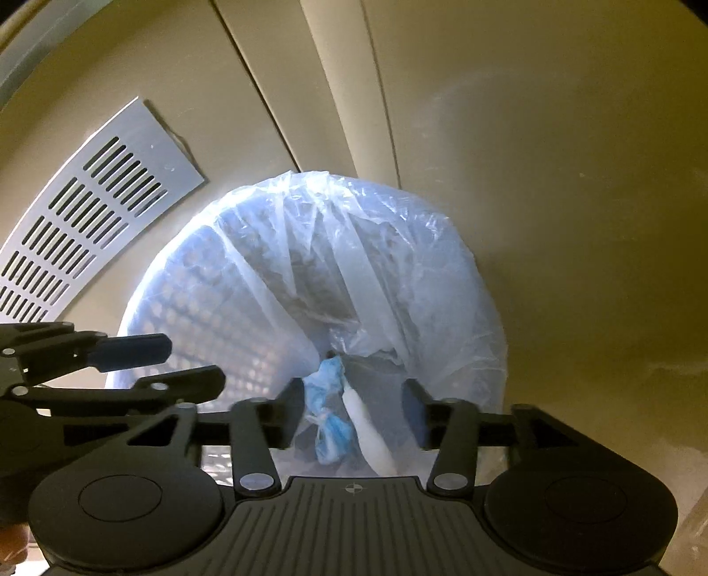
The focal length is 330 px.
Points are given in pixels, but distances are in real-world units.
The straight-line distance between the spot at (113, 79) and the spot at (375, 348) is twelve inches.
The camera sees the spot at (438, 356) at a depth of eight inches.
Comparing the spot at (246, 218) with the spot at (113, 79), the nearer to the camera is the spot at (113, 79).
